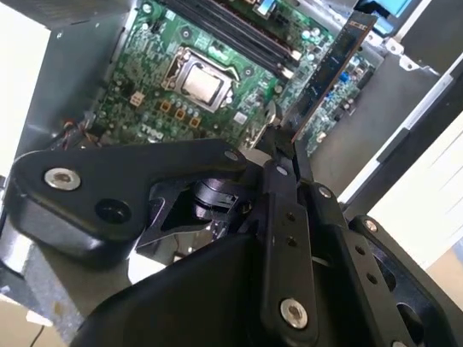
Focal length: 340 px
Find the real distance, not the image one, between the ram @ (329, 70) and the motherboard @ (146, 105). Measure in millimeters.
289 mm
Measure the ram @ (329, 70) for me, longest side. Measure in millimeters.
60 mm
I'm trying to tell which is farther from the camera, the motherboard @ (146, 105) or the ram @ (329, 70).
the motherboard
